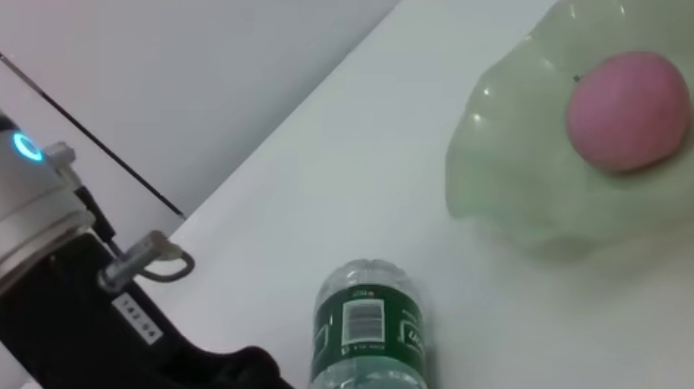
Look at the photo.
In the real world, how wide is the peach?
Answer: roughly 66 millimetres
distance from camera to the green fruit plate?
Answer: roughly 510 millimetres
